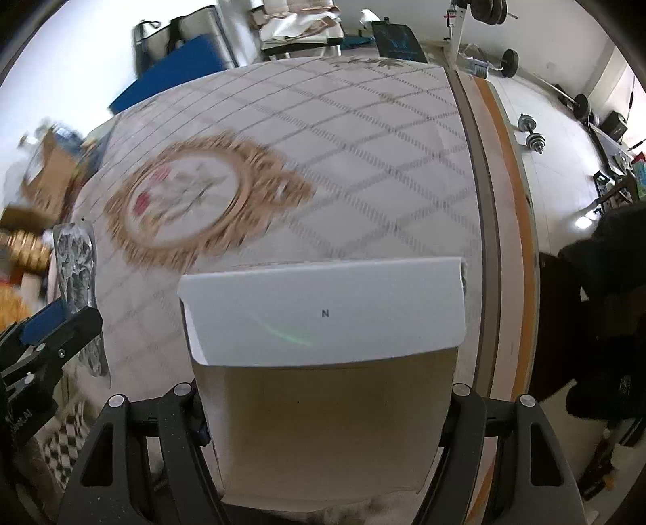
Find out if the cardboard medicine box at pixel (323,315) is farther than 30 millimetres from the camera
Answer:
yes
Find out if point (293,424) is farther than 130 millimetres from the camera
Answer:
no
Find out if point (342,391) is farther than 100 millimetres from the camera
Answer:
no
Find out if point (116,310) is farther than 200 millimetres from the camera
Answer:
yes
